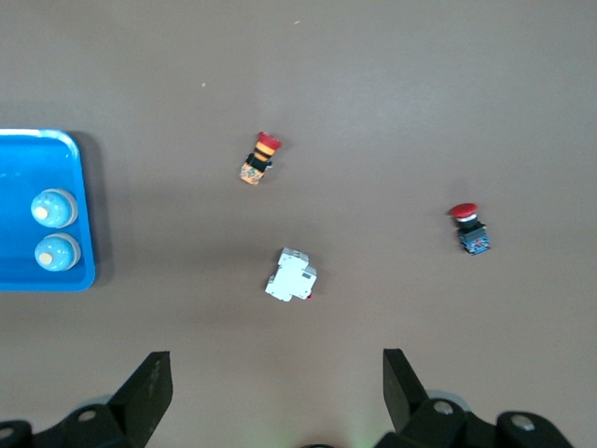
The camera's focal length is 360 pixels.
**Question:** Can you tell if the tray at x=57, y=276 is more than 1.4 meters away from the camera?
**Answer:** No

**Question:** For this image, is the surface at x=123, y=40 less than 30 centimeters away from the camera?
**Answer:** No

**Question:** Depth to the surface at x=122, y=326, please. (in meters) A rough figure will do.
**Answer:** The depth is 0.65 meters.

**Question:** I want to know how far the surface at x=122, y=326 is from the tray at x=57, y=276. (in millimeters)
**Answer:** Just about 139 millimeters.

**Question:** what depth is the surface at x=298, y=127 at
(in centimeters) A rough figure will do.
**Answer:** Around 56 centimeters.

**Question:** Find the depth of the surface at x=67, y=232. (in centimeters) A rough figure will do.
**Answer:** Its depth is about 61 centimeters.

